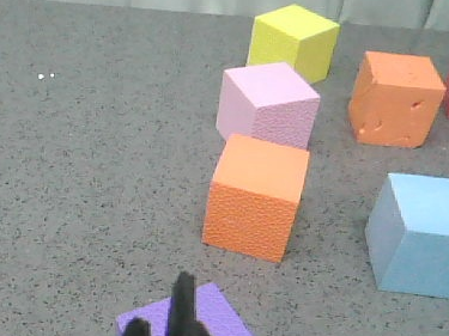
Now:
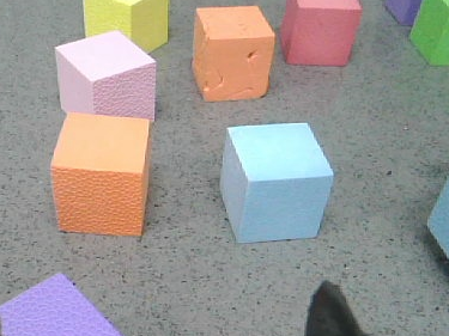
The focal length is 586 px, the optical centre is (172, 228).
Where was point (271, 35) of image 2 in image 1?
[441, 88]
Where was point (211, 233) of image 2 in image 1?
[351, 274]
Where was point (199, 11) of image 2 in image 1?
[368, 54]
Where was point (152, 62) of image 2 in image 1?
[316, 97]
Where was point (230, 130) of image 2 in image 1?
[391, 176]
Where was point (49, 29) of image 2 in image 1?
[212, 51]
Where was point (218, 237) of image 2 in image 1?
[358, 279]
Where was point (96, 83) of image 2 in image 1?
[260, 109]
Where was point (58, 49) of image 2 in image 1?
[227, 72]
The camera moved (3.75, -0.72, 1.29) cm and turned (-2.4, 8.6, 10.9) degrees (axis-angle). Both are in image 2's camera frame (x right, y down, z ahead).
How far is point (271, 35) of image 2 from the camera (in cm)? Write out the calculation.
In image 1: (441, 88)
Lens distortion: small
Without the rotation = (441, 88) rotated by (2.4, -8.6, -10.9) degrees = (312, 31)
Disparity in x = 312 - 271 = 41 px
Pixels from centre = 312 - 172 = 140 px
Depth = (focal length * move right - pixels from centre * move ahead) / disparity = (586 * 3.75 - 140 * 1.29) / 41 = (2197.5 - 180.6) / 41 = 2016.9 / 41 = 49.2 cm
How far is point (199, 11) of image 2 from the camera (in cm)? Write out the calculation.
In image 1: (368, 54)
Lens distortion: small
Without the rotation = (368, 54) rotated by (2.4, -8.6, -10.9) degrees = (239, 8)
Disparity in x = 239 - 199 = 40 px
Pixels from centre = 239 - 172 = 67 px
Depth = (focal length * move right - pixels from centre * move ahead) / disparity = (586 * 3.75 - 67 * 1.29) / 40 = (2197.5 - 86.43) / 40 = 2111.07 / 40 = 52.8 cm
